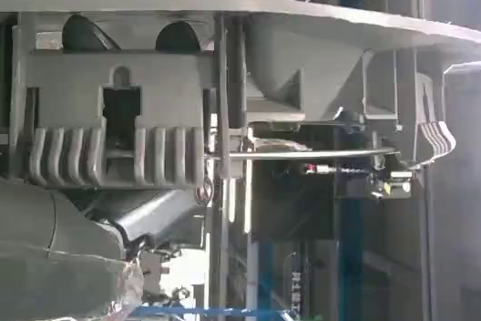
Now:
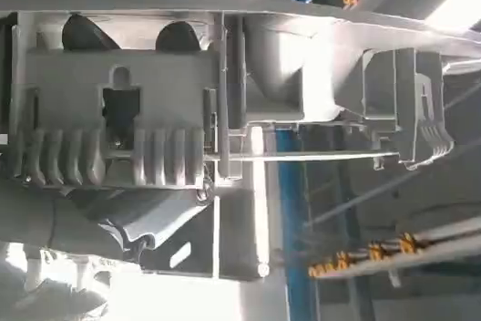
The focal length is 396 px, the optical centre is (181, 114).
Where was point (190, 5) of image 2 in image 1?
moved
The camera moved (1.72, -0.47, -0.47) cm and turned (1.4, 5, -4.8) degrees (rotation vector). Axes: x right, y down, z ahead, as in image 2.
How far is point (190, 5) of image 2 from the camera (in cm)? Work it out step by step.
In image 1: it moved, so can't triangulate
Estimated depth: about 8.4 cm
